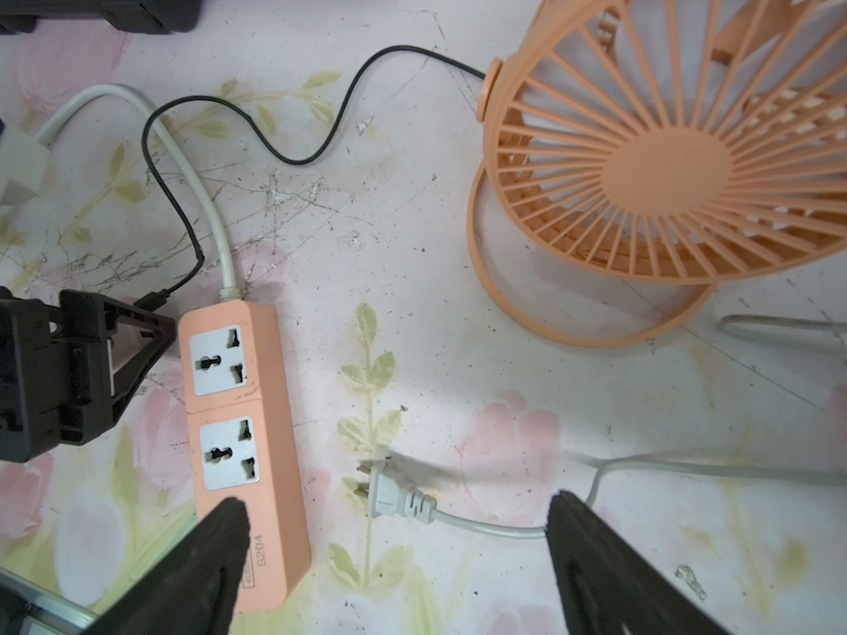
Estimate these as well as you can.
If the camera moved only as far as the orange fan is away, would it still fall short of the white two-pin plug?
Yes
Suppose the picture were reflected as in a mirror. Where would the peach-orange power strip sit relative to the gripper, left or right?
Right
Once the picture is given a quarter turn to the left, is the orange fan positioned higher or lower than the white two-pin plug?
Higher
To separate the orange fan from the white two-pin plug by inserting the gripper between them, on which side of the orange fan does it enter in the image, right or left?
Left
If they were exactly equal in size, which would fill more of the frame: the peach-orange power strip or the orange fan?
The orange fan
Suppose the photo fades out column by column, beginning on the left. Is the peach-orange power strip gone before the middle of the picture?
Yes
